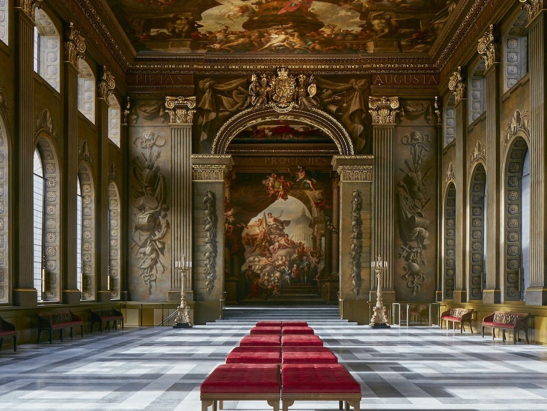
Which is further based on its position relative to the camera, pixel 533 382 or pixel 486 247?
pixel 486 247

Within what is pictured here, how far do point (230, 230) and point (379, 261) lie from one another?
52.8 feet

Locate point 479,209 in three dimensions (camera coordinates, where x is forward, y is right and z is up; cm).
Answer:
(2497, 721, -14)

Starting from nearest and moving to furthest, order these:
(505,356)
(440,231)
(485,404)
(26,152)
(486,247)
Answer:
(485,404)
(505,356)
(26,152)
(486,247)
(440,231)

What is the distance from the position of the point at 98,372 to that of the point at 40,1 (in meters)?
11.2

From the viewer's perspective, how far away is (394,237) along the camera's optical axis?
28.8m

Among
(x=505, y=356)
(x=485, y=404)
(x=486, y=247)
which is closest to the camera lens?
(x=485, y=404)

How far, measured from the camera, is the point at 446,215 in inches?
1100

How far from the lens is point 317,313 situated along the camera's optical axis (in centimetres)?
3124

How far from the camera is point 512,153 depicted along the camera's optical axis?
828 inches

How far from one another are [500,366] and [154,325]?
57.3 ft

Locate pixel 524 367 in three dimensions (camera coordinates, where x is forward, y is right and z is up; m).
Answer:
(12.86, 4.54, -2.92)

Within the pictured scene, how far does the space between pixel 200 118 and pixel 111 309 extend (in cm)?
878

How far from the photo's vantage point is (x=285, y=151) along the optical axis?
4053cm

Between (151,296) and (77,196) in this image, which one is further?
(151,296)

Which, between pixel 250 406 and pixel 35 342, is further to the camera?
pixel 35 342

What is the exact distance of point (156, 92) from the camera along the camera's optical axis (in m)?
29.4

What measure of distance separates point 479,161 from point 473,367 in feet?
40.3

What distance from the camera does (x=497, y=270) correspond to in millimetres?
21881

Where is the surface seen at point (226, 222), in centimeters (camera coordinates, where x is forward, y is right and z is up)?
(4063, -266, -97)

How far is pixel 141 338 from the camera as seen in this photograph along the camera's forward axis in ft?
67.8

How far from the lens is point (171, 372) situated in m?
12.3

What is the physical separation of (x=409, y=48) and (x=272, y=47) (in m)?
5.46
